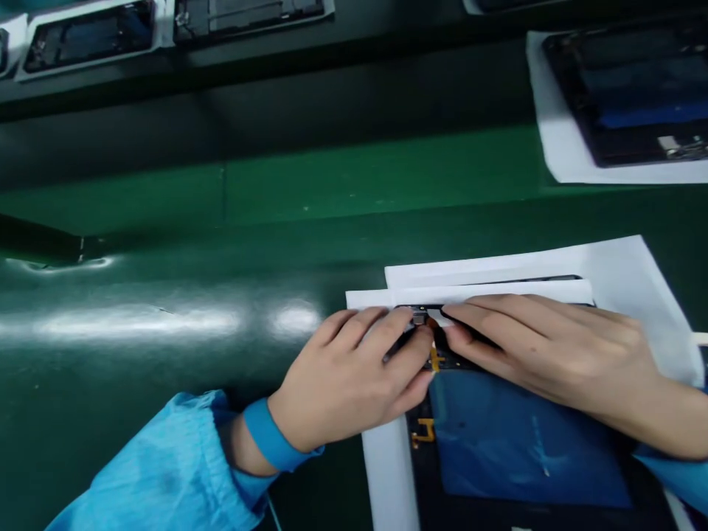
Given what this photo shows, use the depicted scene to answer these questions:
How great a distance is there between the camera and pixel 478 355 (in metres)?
0.191

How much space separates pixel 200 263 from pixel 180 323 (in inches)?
3.39

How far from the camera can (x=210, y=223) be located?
0.248 metres

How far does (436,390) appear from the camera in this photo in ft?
0.686

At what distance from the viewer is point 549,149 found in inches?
11.87

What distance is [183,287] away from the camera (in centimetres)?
22.5

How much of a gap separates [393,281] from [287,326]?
0.117 metres

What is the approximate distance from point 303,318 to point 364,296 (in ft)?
0.213

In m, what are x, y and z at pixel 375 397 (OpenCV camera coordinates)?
(0.013, 0.113, 0.159)

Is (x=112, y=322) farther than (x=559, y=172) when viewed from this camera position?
No

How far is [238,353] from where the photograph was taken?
0.209 metres

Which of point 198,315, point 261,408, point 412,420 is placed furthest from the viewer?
point 198,315

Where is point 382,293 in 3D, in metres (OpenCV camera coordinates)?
(0.026, 0.035, 0.236)

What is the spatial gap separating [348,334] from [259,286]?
0.368ft

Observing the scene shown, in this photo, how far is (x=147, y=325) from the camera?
0.210m

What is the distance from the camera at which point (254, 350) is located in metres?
0.211

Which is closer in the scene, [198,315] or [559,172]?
[198,315]

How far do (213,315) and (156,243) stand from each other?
131mm

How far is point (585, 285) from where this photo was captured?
24.6 cm

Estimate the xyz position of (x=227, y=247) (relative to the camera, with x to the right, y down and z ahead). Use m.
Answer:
(-0.138, -0.027, 0.239)

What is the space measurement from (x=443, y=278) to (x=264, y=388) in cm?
21.2

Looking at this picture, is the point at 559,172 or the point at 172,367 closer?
the point at 172,367

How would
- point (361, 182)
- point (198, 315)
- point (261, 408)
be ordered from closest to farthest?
point (261, 408)
point (198, 315)
point (361, 182)
